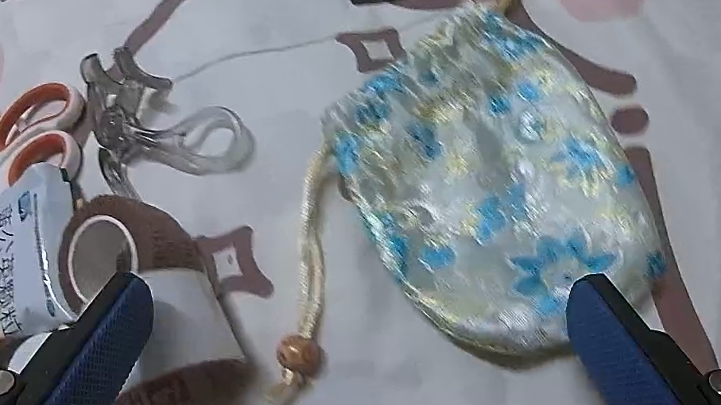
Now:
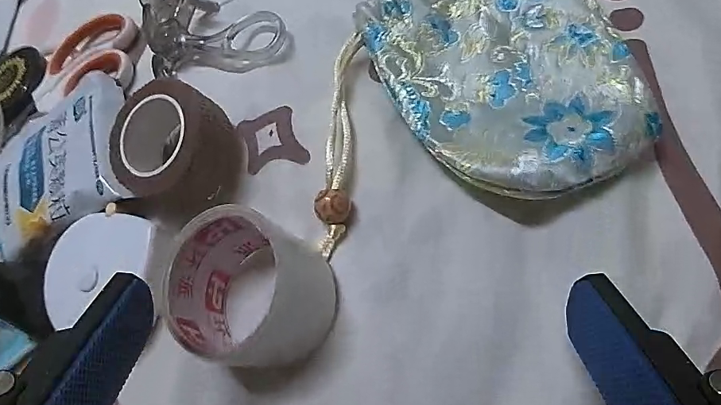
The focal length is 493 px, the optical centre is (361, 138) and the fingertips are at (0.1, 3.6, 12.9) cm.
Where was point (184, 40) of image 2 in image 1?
[132, 133]
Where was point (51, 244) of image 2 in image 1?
[5, 354]
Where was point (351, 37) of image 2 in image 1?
[320, 149]
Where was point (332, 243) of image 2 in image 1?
[298, 391]
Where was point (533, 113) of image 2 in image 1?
[525, 253]
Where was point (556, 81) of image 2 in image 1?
[552, 211]
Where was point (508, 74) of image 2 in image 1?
[497, 199]
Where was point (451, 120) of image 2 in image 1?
[432, 258]
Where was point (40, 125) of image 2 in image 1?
out of view
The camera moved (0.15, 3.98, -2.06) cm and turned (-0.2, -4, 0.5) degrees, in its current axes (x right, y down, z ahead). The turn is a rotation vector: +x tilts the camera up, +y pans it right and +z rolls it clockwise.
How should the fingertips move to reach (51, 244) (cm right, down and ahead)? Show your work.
Match in image 1: (5, 354)
Lens distortion: too large to triangulate
Depth by eye ~ 16.4 cm
Right of the camera ~ -12.3 cm
Down from the camera ~ 4.2 cm
Offset = (right, down, depth) - fingertips = (-12.3, 4.2, 16.4) - (0.1, 3.6, 12.9) = (-12.4, 0.6, 3.5) cm
Between the fingers? no
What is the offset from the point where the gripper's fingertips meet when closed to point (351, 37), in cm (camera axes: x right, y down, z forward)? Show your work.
Match in image 1: (320, 149)
Lens distortion: small
With the camera's turn undone = (320, 149) rotated by (0.2, 4, -0.5) degrees = (355, 147)
Shift in y = 147 - 37 = 110 px
Pixels from centre = 147 - 138 = 9 px
Depth = (focal length * move down - pixels from centre * move ahead) / shift = (493 * 3.98 - 9 * (-2.06)) / 110 = (1962.14 - (-18.54)) / 110 = 1980.68 / 110 = 18.0 cm
Right of the camera = (x - centre x) * depth / focal length = (351 - 361) * 18.0 / 493 = -0.4 cm
Down from the camera = (y - centre y) * depth / focal length = (37 - 138) * 18.0 / 493 = -3.7 cm
Offset = (right, down, depth) - fingertips = (-0.4, -3.7, 18.0) - (0.1, 3.6, 12.9) = (-0.5, -7.3, 5.1) cm
Between the fingers? no
